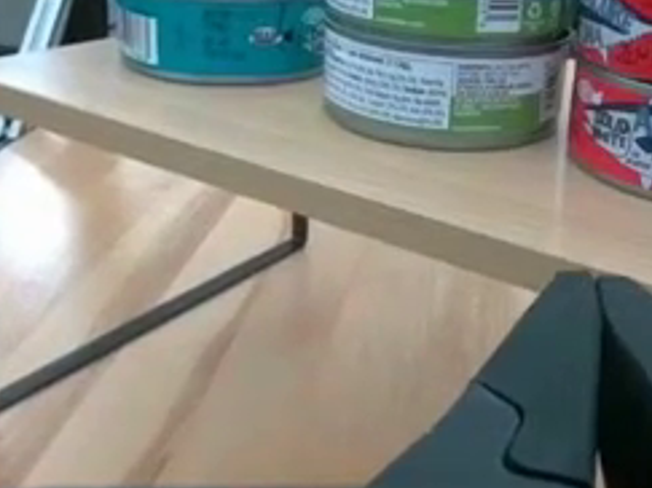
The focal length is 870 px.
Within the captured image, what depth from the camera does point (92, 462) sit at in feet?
1.212

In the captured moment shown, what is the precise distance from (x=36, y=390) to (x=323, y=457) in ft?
0.428

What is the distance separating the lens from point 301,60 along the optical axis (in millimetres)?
331

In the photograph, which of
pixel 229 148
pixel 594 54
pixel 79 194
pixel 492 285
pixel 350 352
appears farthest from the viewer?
pixel 79 194

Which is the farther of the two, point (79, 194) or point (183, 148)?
point (79, 194)

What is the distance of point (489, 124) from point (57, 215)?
37.4 cm

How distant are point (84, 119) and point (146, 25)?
0.048 meters

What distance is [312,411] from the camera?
1.291ft

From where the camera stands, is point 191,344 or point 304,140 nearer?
point 304,140

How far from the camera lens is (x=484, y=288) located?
0.487m

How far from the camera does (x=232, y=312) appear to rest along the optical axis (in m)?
0.468

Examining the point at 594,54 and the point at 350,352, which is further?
the point at 350,352

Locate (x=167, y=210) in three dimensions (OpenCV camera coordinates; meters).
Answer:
(-0.095, -0.022, 0.578)

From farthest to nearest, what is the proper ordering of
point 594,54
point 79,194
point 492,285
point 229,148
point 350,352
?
point 79,194, point 492,285, point 350,352, point 229,148, point 594,54

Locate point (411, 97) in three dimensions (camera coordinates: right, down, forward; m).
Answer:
(0.026, -0.045, 0.263)

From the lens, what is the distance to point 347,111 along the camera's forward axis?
28.1cm

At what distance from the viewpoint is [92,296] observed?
484mm

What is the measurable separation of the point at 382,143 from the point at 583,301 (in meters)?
0.184

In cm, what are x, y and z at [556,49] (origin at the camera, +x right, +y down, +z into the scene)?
(7.4, -6.2, 26.8)

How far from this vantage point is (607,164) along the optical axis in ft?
0.795

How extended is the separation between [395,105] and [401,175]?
0.093ft

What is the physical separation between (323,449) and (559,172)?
0.563 ft

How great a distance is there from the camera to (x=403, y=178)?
0.814 feet
